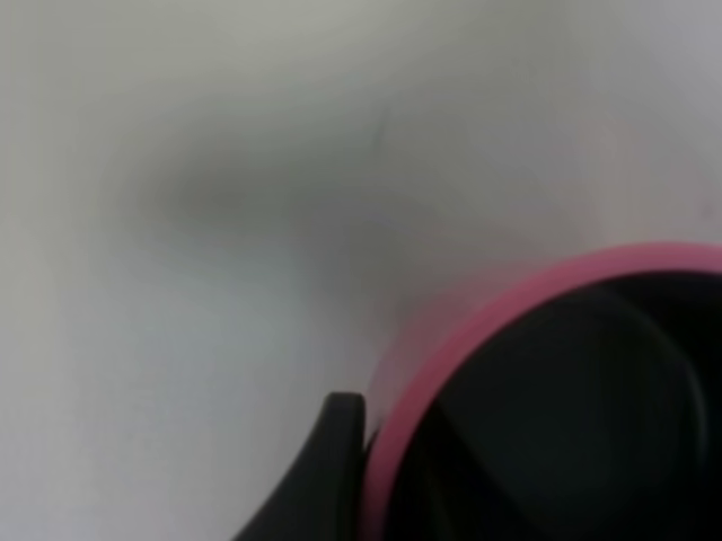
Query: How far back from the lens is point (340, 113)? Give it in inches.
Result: roughly 7.3 in
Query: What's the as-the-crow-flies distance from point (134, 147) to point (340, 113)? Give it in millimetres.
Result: roughly 55 mm
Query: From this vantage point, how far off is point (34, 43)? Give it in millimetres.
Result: roughly 179 mm
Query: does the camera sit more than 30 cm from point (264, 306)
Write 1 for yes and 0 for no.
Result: 0
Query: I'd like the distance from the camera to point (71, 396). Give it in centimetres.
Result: roughly 17.5 cm
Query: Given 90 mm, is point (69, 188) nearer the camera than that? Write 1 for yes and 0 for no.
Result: 0
